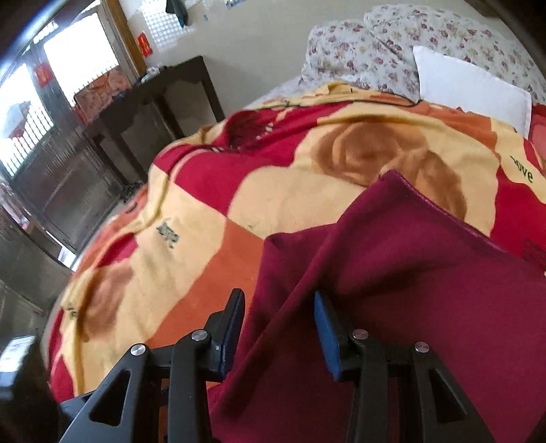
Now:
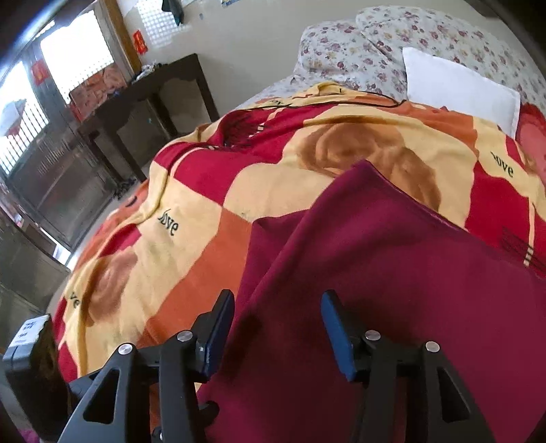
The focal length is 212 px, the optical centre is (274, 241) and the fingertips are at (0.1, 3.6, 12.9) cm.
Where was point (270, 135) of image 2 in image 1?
[280, 136]
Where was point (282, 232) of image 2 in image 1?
[300, 250]
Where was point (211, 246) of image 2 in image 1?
[214, 262]
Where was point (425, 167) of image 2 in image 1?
[451, 173]
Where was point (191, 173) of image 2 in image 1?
[194, 178]
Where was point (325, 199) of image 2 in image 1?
[355, 211]
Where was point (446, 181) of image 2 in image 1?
[471, 188]
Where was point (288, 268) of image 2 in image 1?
[309, 291]
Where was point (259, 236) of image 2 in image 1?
[271, 255]
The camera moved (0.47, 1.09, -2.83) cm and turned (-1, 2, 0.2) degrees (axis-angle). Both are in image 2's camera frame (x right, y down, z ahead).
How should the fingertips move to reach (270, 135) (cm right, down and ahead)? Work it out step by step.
In image 1: (280, 136)
Lens distortion: small
With the camera's turn undone = (280, 136) rotated by (1, -2, -0.2) degrees = (272, 131)
Disparity in y = 131 − 135 = -4 px, too small to triangulate
Estimated depth ≈ 28.1 cm
Right of the camera ≈ -0.5 cm
Down from the camera ≈ -15.6 cm
From the fingertips = (right, down, depth) − fingertips = (-0.5, -15.6, 28.1) − (0.1, 3.6, 12.9) = (-0.6, -19.2, 15.2) cm
Between the fingers? no
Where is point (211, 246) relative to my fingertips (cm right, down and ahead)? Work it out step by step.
In image 1: (214, 262)
Lens distortion: small
With the camera's turn undone = (214, 262) rotated by (1, -2, -0.2) degrees = (206, 259)
Disparity in y = 259 − 246 = 13 px
Pixels from centre = 259 − 241 = 18 px
Depth = (focal length × move down − pixels from centre × move ahead) ÷ disparity = (212 × 1.09 − 18 × (-2.83)) ÷ 13 = (231.08 − (-50.94)) ÷ 13 = 282.02 ÷ 13 = 21.7 cm
Right of the camera ≈ -6.7 cm
Down from the camera ≈ 0.5 cm
From the fingertips = (right, down, depth) − fingertips = (-6.7, 0.5, 21.7) − (0.1, 3.6, 12.9) = (-6.8, -3.1, 8.8) cm
Between the fingers? no
